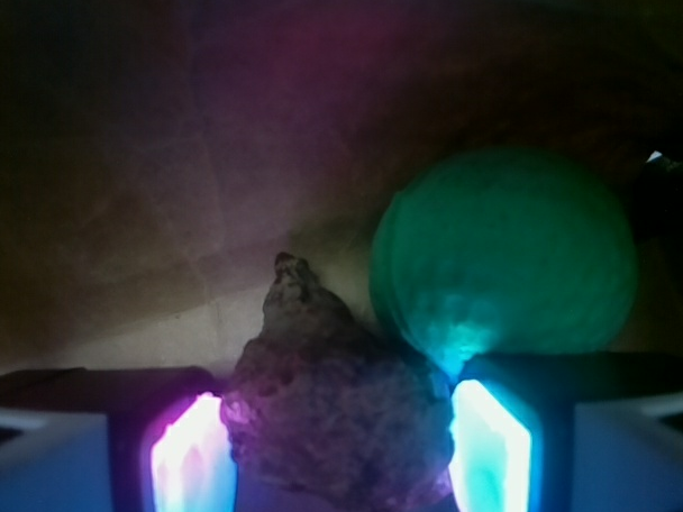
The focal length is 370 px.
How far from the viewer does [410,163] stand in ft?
0.211

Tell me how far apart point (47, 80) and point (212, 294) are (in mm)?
42

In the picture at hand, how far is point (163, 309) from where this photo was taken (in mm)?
68

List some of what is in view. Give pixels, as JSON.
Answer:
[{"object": "rock", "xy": [342, 426]}, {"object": "round green ball", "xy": [504, 256]}]

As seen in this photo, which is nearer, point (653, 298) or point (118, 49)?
point (118, 49)

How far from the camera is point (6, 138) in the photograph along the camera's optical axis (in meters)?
0.045

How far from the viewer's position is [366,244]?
0.239ft

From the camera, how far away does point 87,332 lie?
0.065m

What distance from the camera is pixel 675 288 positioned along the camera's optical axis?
79mm

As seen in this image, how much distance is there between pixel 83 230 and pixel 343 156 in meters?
0.044

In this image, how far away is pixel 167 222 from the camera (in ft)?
0.194

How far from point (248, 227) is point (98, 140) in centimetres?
2.6

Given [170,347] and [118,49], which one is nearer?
[118,49]

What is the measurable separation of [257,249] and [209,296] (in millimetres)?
13

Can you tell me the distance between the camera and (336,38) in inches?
1.92

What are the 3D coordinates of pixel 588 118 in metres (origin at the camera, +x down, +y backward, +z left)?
(-0.025, -0.065, -0.044)

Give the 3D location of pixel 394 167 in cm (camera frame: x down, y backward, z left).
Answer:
(-1.5, -6.4, -0.9)
